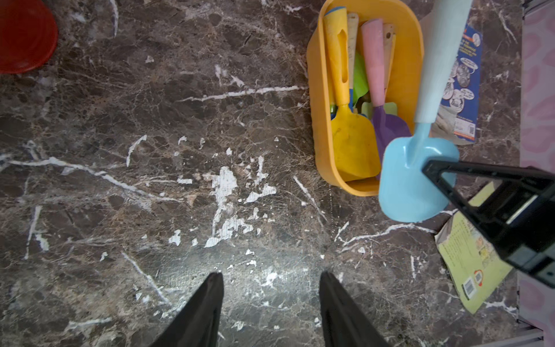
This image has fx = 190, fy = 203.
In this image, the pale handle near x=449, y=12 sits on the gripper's right.
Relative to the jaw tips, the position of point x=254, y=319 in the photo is lower.
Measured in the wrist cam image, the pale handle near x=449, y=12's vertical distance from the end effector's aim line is 12.6 centimetres up.
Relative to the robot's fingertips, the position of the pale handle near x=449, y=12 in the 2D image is higher.
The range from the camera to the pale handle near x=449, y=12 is 15.9 centimetres.
